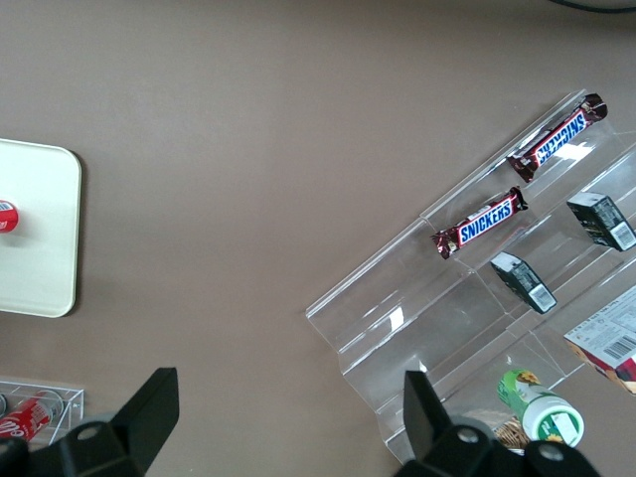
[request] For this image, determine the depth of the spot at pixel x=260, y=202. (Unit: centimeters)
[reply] I'd say 58.9 centimeters.
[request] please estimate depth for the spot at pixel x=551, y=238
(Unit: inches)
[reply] Somewhere near 23.3 inches.
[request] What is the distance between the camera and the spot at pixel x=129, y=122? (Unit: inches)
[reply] Somewhere near 22.6 inches.
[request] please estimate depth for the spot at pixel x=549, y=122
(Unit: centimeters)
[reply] That's 55.9 centimeters.
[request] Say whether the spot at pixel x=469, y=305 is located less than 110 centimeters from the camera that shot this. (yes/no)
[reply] yes
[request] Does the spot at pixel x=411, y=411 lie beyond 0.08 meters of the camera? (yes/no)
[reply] yes
